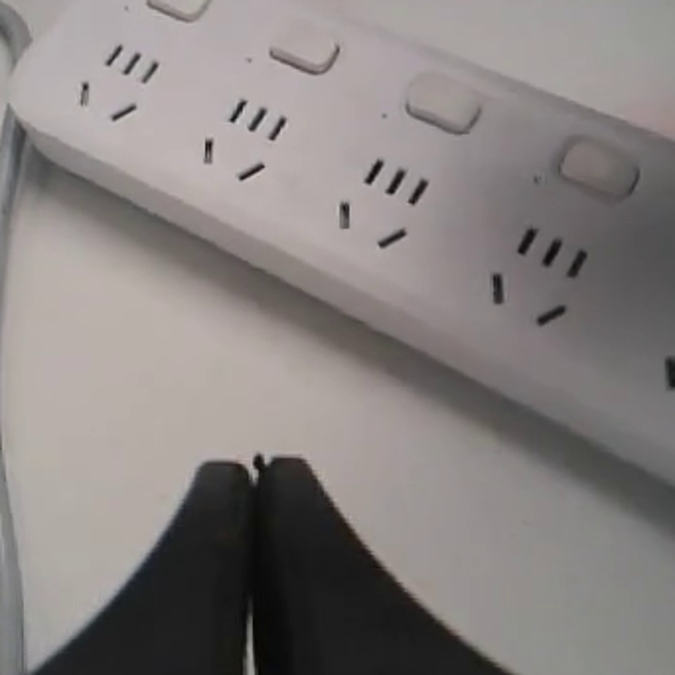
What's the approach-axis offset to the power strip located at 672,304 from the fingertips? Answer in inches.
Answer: about 4.1in
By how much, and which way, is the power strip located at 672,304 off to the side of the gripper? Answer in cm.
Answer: 9.3cm to the right
